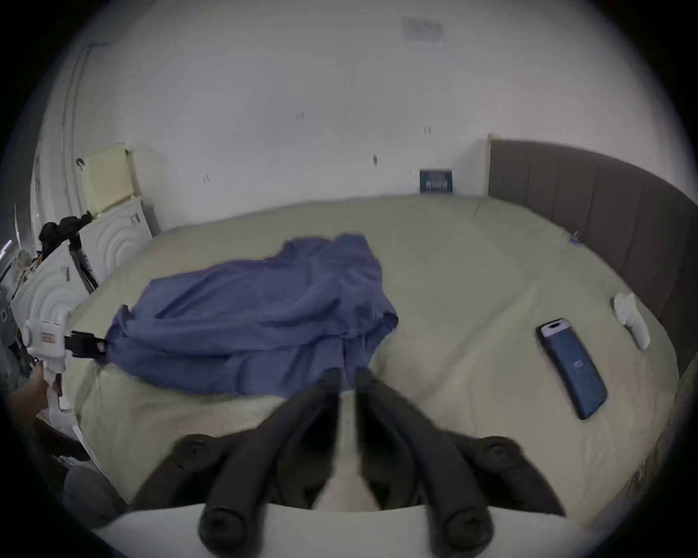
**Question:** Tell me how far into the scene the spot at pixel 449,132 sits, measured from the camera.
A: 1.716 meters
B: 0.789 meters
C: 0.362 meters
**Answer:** B

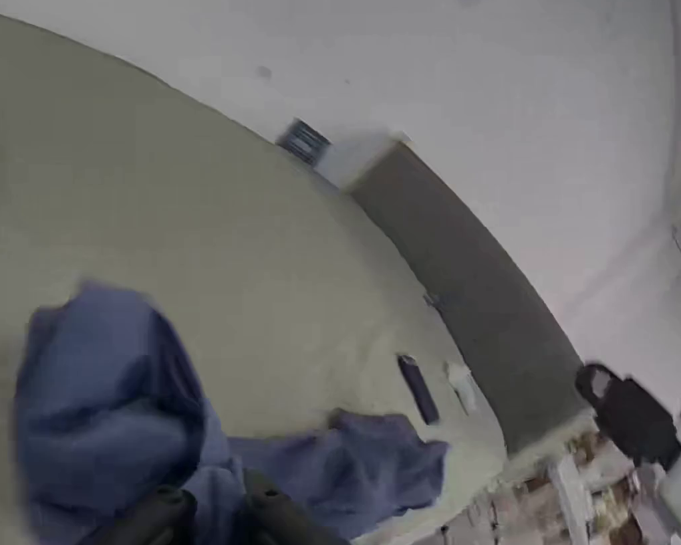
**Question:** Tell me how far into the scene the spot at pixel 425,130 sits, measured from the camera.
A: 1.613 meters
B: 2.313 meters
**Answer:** A

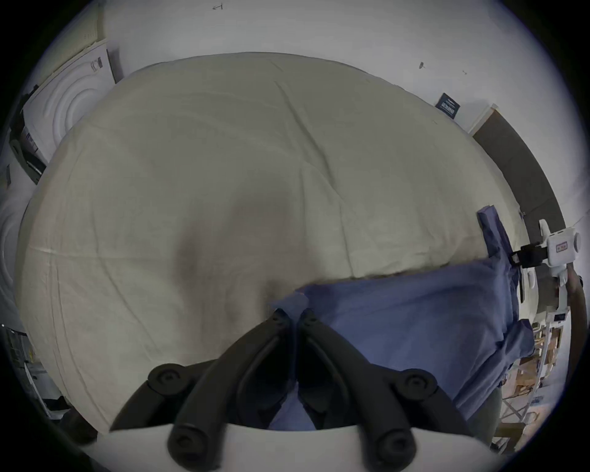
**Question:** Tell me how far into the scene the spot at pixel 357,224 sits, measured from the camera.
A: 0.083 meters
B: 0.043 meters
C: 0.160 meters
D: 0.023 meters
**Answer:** C

